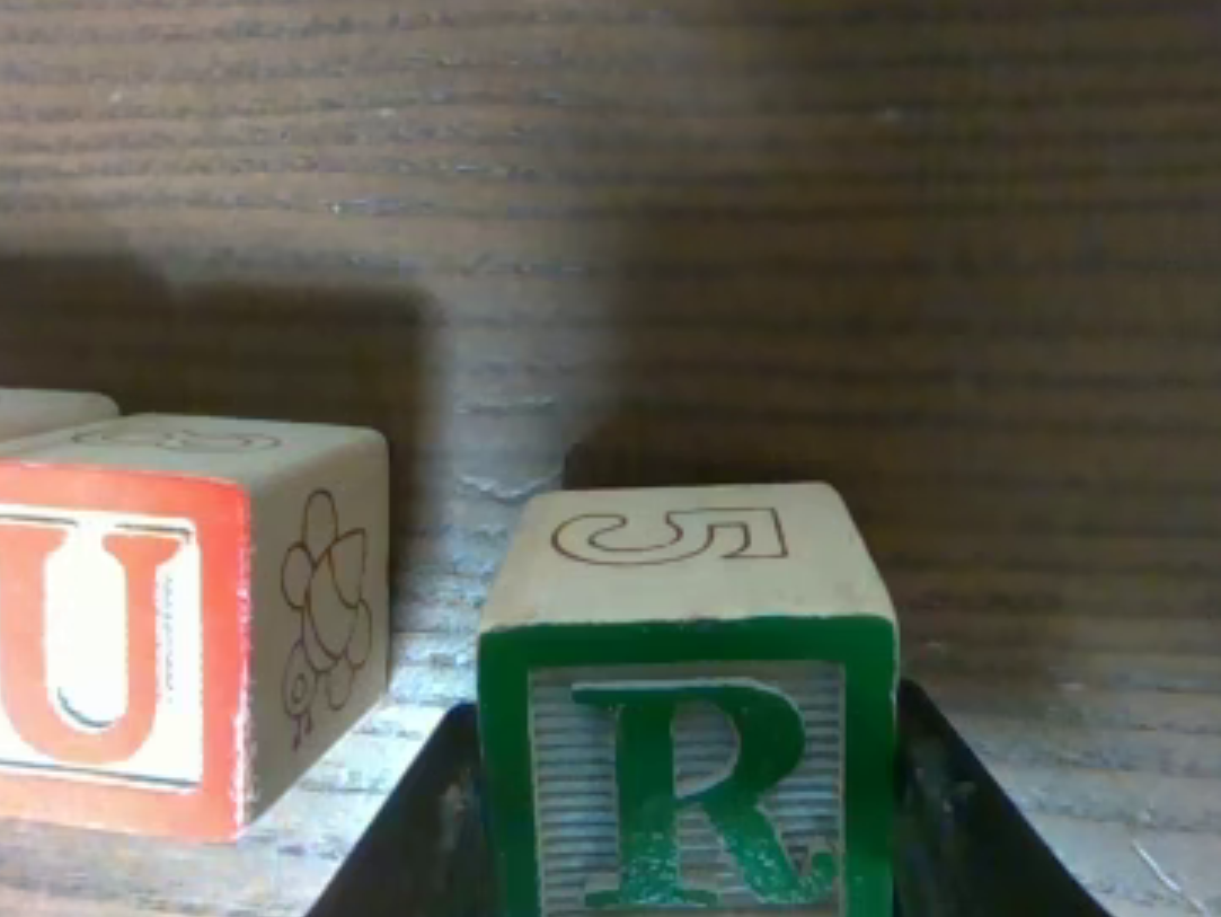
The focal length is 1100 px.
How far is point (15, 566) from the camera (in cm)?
8.8
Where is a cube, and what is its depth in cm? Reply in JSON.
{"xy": [688, 617], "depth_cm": 7.8}
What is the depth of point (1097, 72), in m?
0.10
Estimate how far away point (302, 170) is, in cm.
11.2
